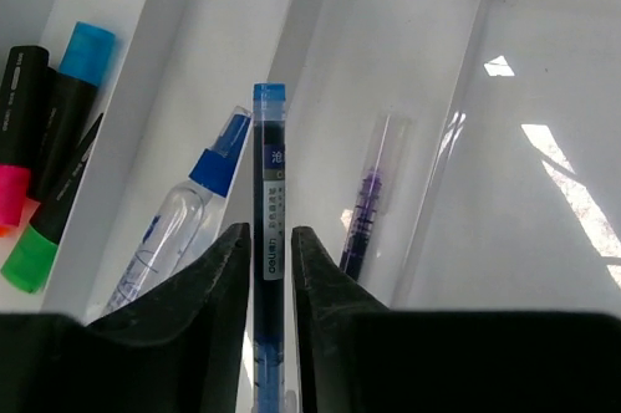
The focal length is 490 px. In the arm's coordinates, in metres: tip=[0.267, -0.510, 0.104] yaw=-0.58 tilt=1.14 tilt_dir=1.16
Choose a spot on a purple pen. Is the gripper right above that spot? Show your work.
Purple pen: pixel (366, 209)
Where the gripper would land: (270, 237)
Error right in the image ~ 0.014 m
Error up in the image ~ 0.020 m
Image right, in the arm's axes = (cos(yaw), sin(yaw)) = (cos(-0.58), sin(-0.58)) = (0.836, -0.548)
Image up, in the arm's axes = (-sin(yaw), cos(yaw)) = (0.548, 0.836)
Move = error right * image right + error up * image up = 0.014 * (0.836, -0.548) + 0.020 * (0.548, 0.836) = (0.023, 0.009) m
Goal = tip + move = (0.267, -0.510) + (0.023, 0.009) = (0.290, -0.501) m
Length of the move = sqrt(0.023**2 + 0.009**2) = 0.025 m
Lined up (within 0.02 m)? 0.025 >= 0.02, so no
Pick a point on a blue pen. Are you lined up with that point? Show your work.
Blue pen: pixel (269, 166)
Where the gripper would land: (270, 237)
Error right in the image ~ 0.004 m
Error up in the image ~ 0.019 m
Image right, in the arm's axes = (cos(yaw), sin(yaw)) = (cos(-0.58), sin(-0.58)) = (0.836, -0.548)
Image up, in the arm's axes = (-sin(yaw), cos(yaw)) = (0.548, 0.836)
Move = error right * image right + error up * image up = 0.004 * (0.836, -0.548) + 0.019 * (0.548, 0.836) = (0.014, 0.014) m
Goal = tip + move = (0.267, -0.510) + (0.014, 0.014) = (0.281, -0.496) m
Length of the move = sqrt(0.014**2 + 0.014**2) = 0.01980 m
Lined up (within 0.02 m)? 0.01980 < 0.02, so yes
